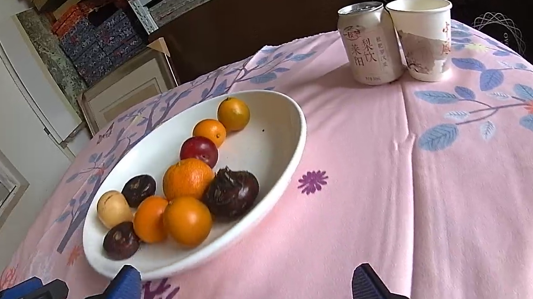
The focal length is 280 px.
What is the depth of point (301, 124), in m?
0.224
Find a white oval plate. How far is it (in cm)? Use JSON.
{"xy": [267, 149], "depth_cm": 27.3}
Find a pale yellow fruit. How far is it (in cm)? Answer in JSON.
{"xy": [113, 210], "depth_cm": 25.6}
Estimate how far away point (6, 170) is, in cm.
102.6
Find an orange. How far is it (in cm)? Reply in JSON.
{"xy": [186, 218], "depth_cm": 19.9}
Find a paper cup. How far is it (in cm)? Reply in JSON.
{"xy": [421, 19], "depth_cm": 19.0}
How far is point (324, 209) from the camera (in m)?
0.199
